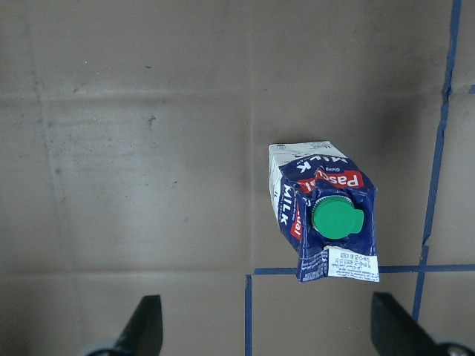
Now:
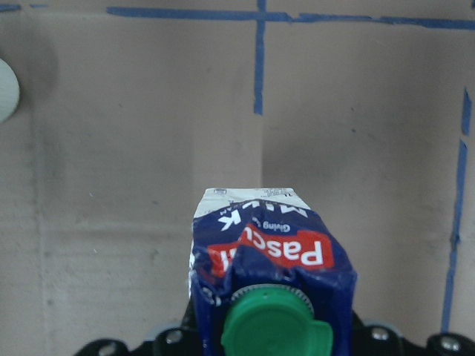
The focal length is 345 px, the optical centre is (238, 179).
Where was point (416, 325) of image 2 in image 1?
[408, 181]
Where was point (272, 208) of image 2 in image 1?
moved
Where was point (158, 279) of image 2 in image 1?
[157, 144]
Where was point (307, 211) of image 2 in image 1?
moved
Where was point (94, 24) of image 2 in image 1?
out of view
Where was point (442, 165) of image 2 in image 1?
[436, 13]
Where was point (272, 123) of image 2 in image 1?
out of view
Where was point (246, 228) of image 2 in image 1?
moved
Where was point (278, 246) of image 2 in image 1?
moved
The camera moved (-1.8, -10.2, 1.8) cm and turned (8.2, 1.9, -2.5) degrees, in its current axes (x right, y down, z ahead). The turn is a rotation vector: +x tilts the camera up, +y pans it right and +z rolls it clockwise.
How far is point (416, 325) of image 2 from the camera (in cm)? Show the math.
Match in image 1: (408, 181)
Lens distortion: small
Without the rotation = (408, 181) rotated by (-8.2, -1.9, 2.5) degrees = (395, 238)
Disparity in y = 238 - 325 = -87 px
Pixels from centre = 238 - 179 = 59 px
Depth = (focal length × move down - pixels from centre × move ahead) / disparity = (345 × (-10.2) - 59 × 1.8) / (-87) = (-3519 - 106.2) / (-87) = -3625.2 / (-87) = 41.7 cm
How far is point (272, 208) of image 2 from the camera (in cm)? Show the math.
Match in image 1: it moved, so can't triangulate
Estimated depth ≈ 16.3 cm
